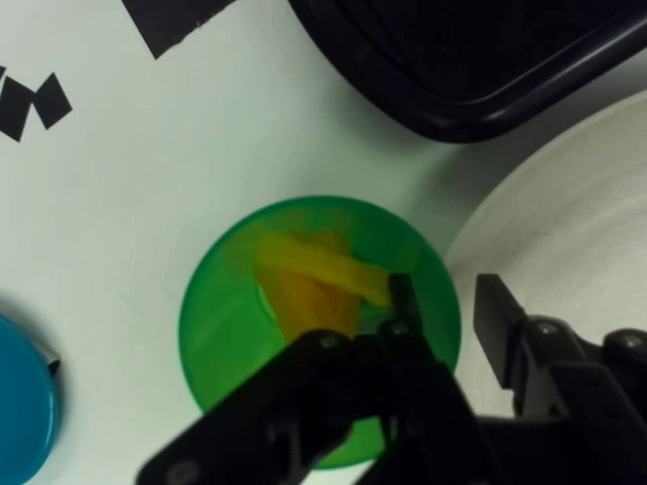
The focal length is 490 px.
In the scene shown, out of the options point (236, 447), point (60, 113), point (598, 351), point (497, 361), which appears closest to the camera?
point (236, 447)

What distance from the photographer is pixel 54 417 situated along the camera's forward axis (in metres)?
0.252

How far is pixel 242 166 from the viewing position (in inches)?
8.76

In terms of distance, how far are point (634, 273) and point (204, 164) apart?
7.28 inches

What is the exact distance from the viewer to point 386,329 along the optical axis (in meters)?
0.126

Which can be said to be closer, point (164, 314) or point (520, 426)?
point (520, 426)

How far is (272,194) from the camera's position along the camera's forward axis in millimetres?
220

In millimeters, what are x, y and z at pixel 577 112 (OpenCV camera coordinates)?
(99, -50, 187)

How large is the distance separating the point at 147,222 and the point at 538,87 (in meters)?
0.177

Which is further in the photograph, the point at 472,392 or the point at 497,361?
the point at 472,392

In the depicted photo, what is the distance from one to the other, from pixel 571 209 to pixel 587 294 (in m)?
0.036

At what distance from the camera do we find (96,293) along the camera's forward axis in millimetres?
248

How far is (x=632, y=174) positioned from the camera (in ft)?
0.571

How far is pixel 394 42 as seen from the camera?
0.198 meters

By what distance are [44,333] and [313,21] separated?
202 mm

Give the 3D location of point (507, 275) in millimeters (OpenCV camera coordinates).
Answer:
(71, 13, 189)

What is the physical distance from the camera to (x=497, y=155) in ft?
0.642

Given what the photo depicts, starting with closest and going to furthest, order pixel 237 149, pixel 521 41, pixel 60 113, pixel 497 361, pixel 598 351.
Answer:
pixel 598 351 < pixel 497 361 < pixel 521 41 < pixel 237 149 < pixel 60 113

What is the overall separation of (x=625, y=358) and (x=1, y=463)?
11.44 inches

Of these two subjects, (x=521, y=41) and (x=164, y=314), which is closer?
(x=521, y=41)

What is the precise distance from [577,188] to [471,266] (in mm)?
47

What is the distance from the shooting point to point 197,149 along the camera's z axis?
22.7cm

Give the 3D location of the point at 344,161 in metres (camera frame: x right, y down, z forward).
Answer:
(0.009, -0.035, 0.211)
